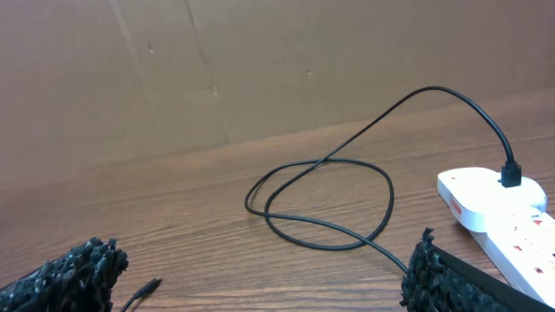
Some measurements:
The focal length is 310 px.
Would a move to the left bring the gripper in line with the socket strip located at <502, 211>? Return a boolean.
false
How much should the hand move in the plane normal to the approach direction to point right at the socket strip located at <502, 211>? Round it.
Move the gripper 8 in right and 4 in down.
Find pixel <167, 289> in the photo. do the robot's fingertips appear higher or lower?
In the photo, the robot's fingertips appear higher than pixel <167, 289>.
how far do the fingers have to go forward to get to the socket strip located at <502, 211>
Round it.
It's 6 in.
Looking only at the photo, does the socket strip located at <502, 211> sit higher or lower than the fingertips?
The socket strip located at <502, 211> is higher in the photo.
